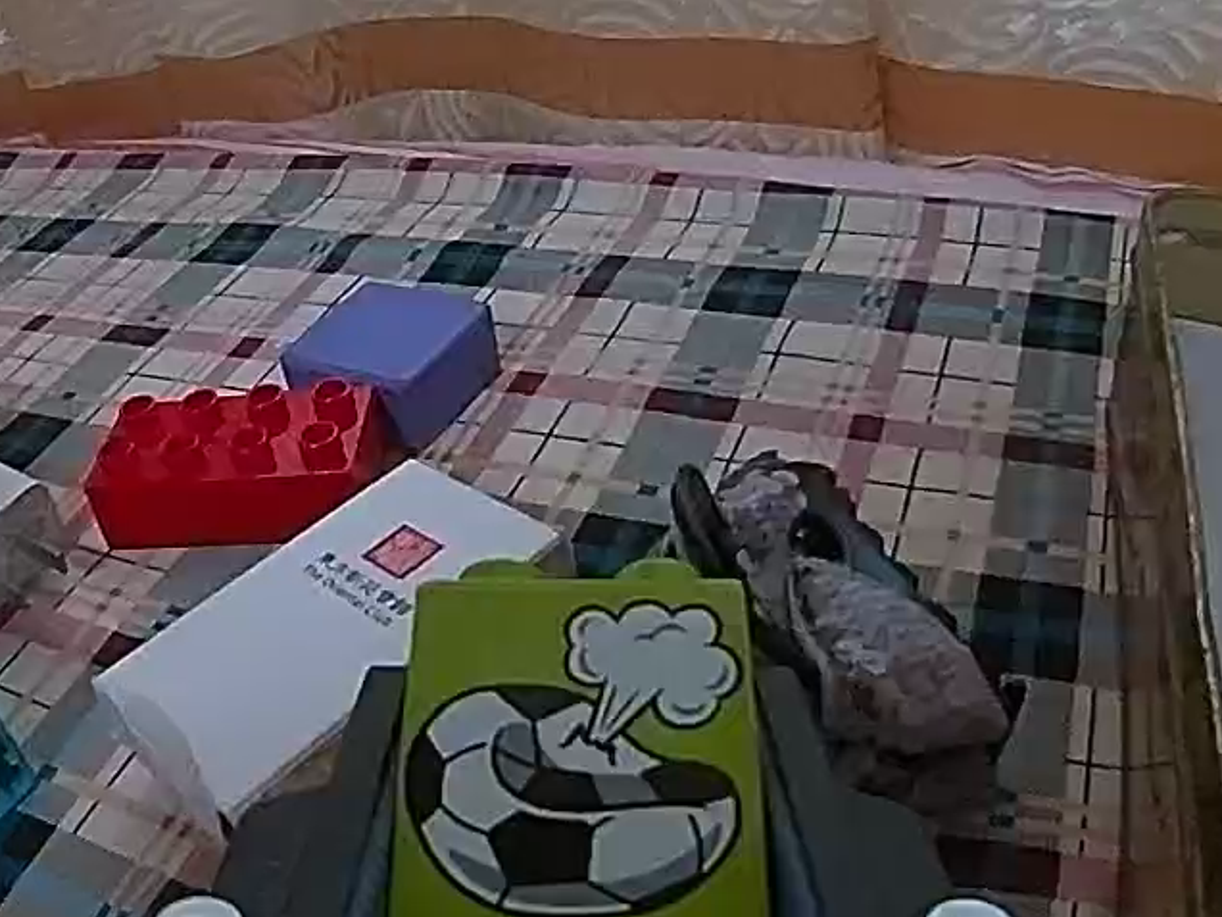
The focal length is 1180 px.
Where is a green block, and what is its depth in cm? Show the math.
Pixel: (583, 848)
Opposite edges: (398, 798), (761, 798)
Size in the image = 761 − 398 = 363 px
True size ≈ 3.0 cm
Depth = focal length × true size / size in the image = 1180 × 3.0 / 363 = 9.8 cm
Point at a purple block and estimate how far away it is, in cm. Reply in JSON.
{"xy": [423, 345], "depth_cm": 27.4}
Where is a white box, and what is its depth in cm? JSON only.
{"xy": [264, 666], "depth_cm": 18.4}
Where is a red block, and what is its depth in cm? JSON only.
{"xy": [210, 466], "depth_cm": 24.7}
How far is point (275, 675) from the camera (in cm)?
18.2
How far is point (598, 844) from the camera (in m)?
0.092
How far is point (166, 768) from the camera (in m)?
0.169
